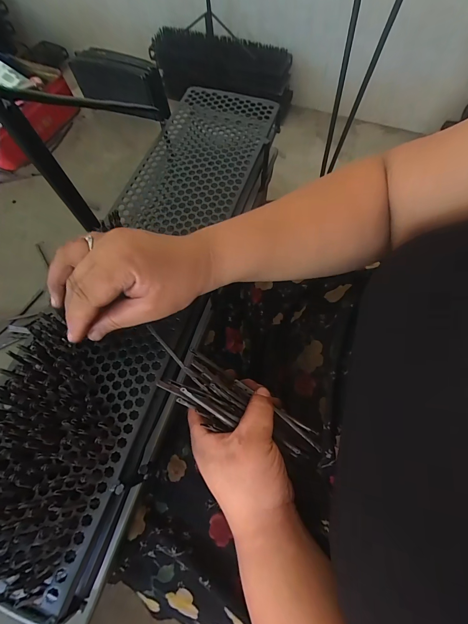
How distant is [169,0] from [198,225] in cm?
120.1

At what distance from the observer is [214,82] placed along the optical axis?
3.984 feet

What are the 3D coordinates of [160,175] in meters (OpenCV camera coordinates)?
(-0.092, -0.171, 0.371)

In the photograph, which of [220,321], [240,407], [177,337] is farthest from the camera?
[220,321]

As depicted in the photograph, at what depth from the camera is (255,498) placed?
0.218 meters

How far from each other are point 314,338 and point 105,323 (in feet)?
0.727

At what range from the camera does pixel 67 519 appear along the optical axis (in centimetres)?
23.4

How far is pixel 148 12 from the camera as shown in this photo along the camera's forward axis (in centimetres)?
113.8

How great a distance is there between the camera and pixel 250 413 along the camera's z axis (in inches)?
9.58

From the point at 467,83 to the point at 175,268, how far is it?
163.2 centimetres

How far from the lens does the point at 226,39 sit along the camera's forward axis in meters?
1.077

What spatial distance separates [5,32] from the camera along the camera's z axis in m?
1.256

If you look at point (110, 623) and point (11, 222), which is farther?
point (110, 623)

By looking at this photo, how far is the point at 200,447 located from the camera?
24.7 cm

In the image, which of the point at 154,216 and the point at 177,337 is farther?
the point at 154,216

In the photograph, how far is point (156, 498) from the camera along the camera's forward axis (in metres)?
0.344

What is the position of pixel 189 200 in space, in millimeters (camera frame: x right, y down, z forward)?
(-55, -137, 363)

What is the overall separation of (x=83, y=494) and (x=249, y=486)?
13.8 cm

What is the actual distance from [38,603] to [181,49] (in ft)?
4.842

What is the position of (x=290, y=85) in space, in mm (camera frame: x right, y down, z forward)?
(263, -1052, 1375)

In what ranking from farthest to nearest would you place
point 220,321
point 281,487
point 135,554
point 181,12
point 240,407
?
point 181,12
point 220,321
point 135,554
point 240,407
point 281,487

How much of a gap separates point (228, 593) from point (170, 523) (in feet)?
0.281

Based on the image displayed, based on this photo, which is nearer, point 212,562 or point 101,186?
point 212,562
